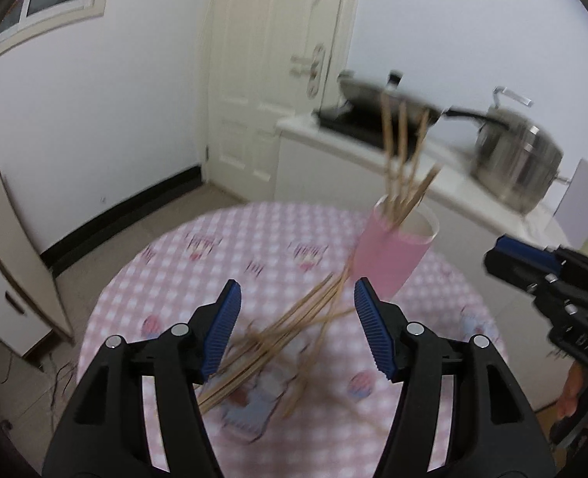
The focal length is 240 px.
Not the pixel distance, the real one: how far is point <274, 83> from point <279, 265>?
A: 104.5 centimetres B: 193.9 centimetres
A

Who's closer to the camera, point <327, 352> or point <215, 258>?
A: point <327, 352> B: point <215, 258>
A

Note to self: check how much farther point <274, 83> is from the camera than point <335, 68>.
A: 13.8 centimetres B: 9.4 centimetres C: 20.2 centimetres
C

